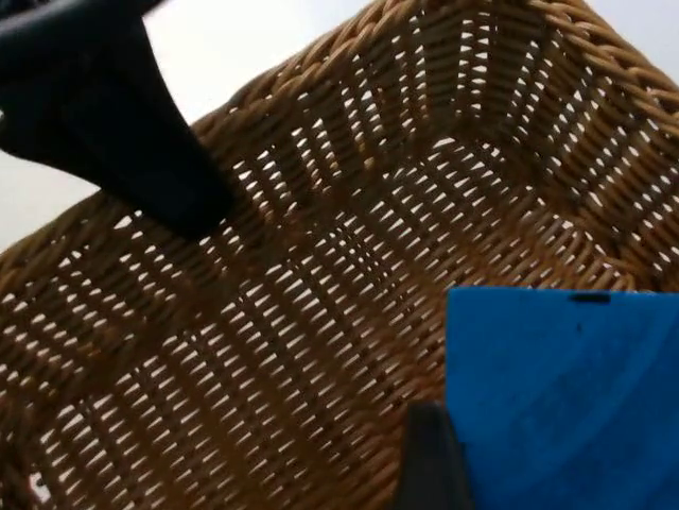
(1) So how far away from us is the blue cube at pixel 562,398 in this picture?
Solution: The blue cube at pixel 562,398 sits about 0.117 m away.
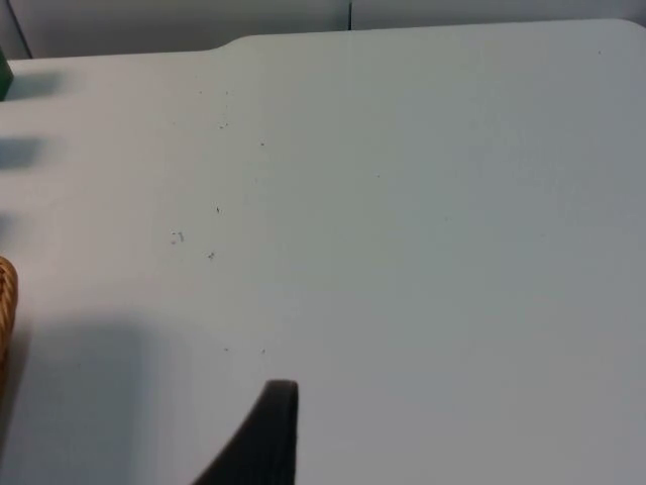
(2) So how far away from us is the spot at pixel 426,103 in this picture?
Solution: The spot at pixel 426,103 sits about 0.650 m away.
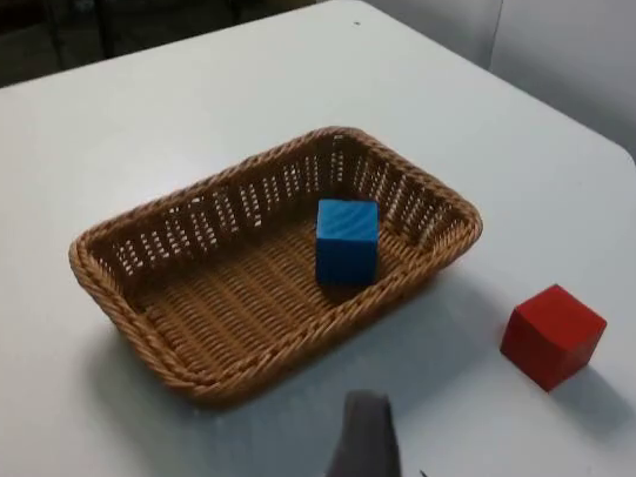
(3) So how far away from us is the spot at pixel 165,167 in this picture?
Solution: The spot at pixel 165,167 sits about 0.740 m away.
